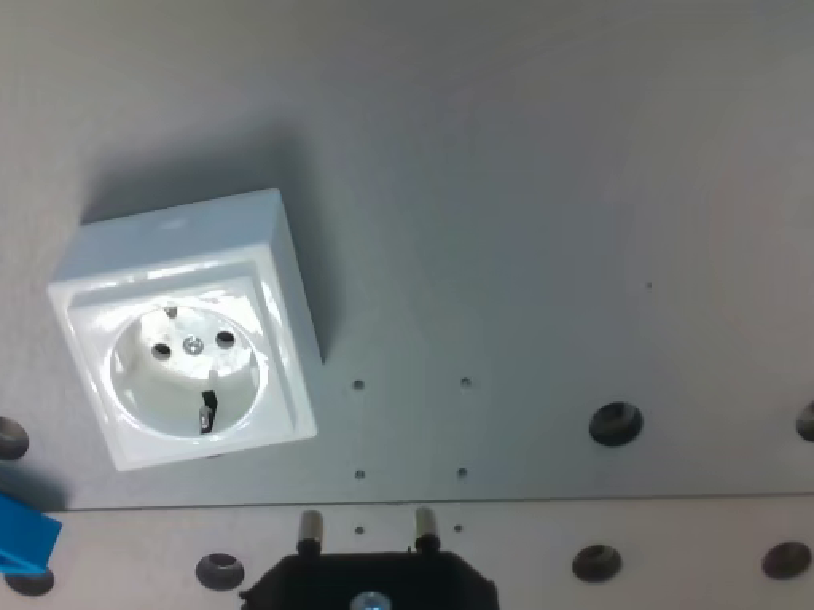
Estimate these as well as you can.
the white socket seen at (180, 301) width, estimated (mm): 71
